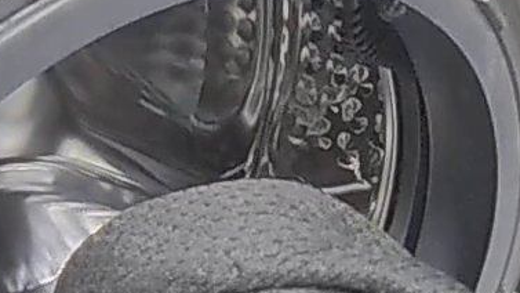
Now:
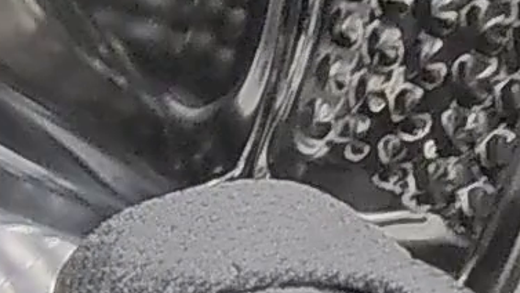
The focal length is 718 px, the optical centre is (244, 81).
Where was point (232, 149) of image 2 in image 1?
[240, 150]
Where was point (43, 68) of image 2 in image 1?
[112, 110]
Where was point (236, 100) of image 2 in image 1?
[241, 115]
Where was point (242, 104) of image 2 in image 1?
[246, 118]
